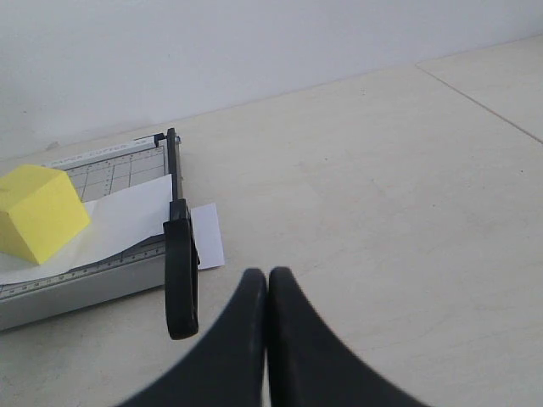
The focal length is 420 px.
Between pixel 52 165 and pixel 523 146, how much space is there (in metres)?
0.550

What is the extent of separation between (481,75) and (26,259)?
2.048ft

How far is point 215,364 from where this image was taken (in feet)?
0.234

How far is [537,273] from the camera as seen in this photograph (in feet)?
1.080

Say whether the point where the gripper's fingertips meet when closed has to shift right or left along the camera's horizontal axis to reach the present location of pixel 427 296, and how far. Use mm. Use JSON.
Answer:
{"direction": "right", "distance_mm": 124}

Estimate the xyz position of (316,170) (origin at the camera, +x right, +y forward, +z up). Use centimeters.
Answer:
(5.8, 49.2, 1.1)

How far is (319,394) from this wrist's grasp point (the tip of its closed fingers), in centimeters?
5.9

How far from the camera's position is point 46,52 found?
1.911 feet

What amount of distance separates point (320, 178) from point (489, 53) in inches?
16.01

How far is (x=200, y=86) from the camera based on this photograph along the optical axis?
65.2 cm

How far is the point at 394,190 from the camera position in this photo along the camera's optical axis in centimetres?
44.0

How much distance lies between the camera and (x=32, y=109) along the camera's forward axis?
2.053 feet

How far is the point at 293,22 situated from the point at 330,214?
0.333 meters

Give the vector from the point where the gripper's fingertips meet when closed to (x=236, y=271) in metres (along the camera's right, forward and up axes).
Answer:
(-0.028, 0.262, -0.049)

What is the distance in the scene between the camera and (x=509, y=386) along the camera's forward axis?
0.265 m

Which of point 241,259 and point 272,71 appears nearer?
point 241,259

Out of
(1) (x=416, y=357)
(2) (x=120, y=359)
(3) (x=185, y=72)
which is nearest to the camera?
(1) (x=416, y=357)

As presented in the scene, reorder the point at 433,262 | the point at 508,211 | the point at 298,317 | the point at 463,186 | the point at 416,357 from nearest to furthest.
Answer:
the point at 298,317 → the point at 416,357 → the point at 433,262 → the point at 508,211 → the point at 463,186

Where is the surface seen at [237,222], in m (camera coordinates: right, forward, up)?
(-0.032, 0.440, -0.045)

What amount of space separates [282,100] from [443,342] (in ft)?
1.482

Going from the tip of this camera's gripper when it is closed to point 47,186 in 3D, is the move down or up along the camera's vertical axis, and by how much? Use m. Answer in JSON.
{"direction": "up", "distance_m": 0.029}

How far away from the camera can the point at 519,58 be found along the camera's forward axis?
25.48 inches

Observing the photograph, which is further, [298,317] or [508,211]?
[508,211]

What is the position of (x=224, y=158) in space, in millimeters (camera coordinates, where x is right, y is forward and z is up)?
(-57, 552, 29)

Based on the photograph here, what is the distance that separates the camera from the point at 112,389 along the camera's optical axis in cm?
30.8

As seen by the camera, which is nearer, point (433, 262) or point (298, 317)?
point (298, 317)

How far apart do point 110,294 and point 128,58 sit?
14.58 inches
